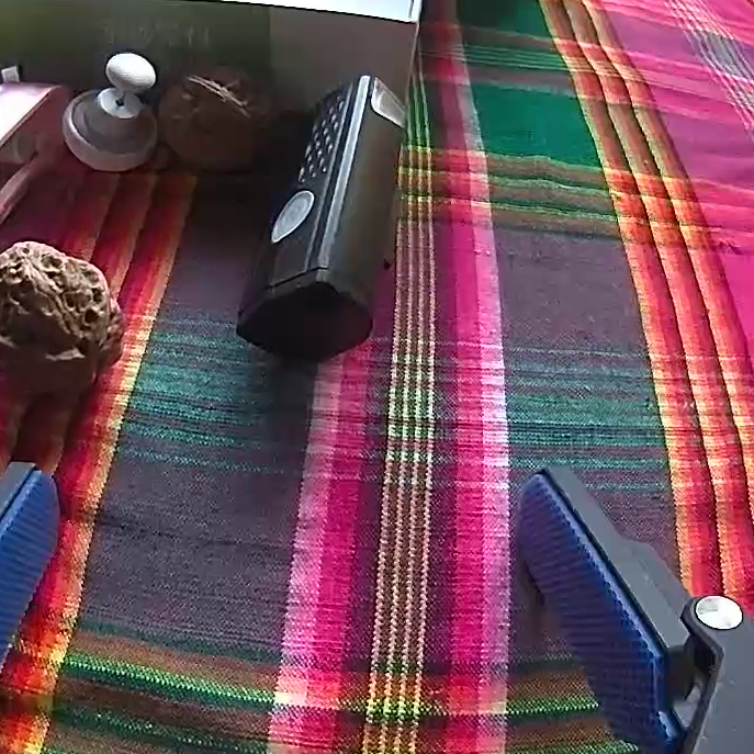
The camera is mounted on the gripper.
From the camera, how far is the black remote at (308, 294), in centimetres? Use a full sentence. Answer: The z-distance from the camera to the black remote at (308, 294) is 12.0 cm.
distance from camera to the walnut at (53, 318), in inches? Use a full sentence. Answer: The walnut at (53, 318) is at a depth of 4.5 in.
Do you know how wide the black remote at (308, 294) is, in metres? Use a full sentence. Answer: The estimated width of the black remote at (308, 294) is 0.024 m.
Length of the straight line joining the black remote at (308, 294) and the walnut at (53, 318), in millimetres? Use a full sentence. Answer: The estimated distance from the walnut at (53, 318) to the black remote at (308, 294) is 46 mm.
